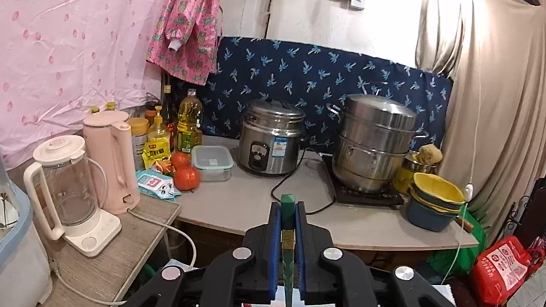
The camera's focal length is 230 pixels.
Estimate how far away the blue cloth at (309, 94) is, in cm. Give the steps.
Actual size ≈ 39.3 cm
Opposite edges: (305, 127), (316, 45)
Size in the image = √((316 - 305)² + (127 - 45)²) = 83 px
Depth = focal length × actual size / size in the image = 230 × 39.3 / 83 = 108.9 cm
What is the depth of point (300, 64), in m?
1.003
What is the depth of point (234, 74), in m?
1.040
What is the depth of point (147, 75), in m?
0.839
